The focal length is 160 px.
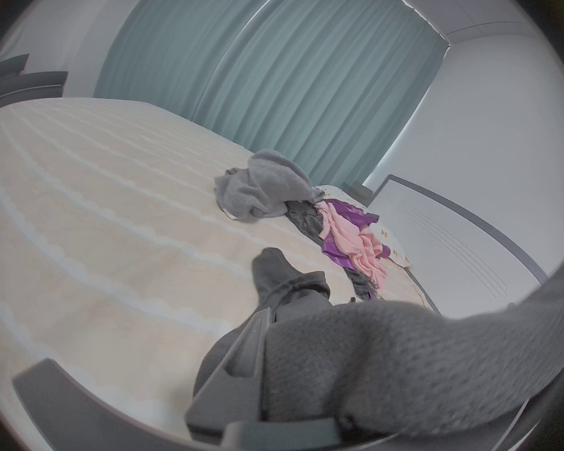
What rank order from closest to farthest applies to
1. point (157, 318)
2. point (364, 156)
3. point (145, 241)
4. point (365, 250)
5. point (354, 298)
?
1. point (157, 318)
2. point (145, 241)
3. point (354, 298)
4. point (365, 250)
5. point (364, 156)

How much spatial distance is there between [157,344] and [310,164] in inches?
61.71

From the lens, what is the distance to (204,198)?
10.64 inches

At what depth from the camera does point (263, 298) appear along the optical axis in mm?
163

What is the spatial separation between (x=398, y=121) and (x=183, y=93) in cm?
204.8

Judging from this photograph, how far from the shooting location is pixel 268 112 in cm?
123.6

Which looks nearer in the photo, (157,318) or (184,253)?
(157,318)

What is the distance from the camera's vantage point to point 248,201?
259 millimetres

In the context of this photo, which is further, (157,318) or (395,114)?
(395,114)

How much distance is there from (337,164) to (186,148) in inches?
54.74

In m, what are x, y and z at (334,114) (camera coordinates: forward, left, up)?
(1.242, -0.465, 0.971)

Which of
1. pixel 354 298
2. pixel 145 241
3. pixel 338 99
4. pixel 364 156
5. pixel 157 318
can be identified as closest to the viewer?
pixel 157 318

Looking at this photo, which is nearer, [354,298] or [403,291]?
[354,298]

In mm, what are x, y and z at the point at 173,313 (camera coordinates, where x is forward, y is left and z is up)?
(109, 89, -72)

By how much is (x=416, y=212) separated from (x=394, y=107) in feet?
3.75

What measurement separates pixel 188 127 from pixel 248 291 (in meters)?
0.94

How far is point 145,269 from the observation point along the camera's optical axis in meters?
0.12

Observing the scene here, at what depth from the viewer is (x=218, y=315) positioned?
0.13 metres

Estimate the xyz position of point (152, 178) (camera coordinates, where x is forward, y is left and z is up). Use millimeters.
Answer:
(226, 218, 82)

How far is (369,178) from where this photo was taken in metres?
1.47

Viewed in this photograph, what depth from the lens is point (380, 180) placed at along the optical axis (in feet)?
4.28

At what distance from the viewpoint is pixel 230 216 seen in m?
0.27

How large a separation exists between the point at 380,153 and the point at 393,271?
1296mm
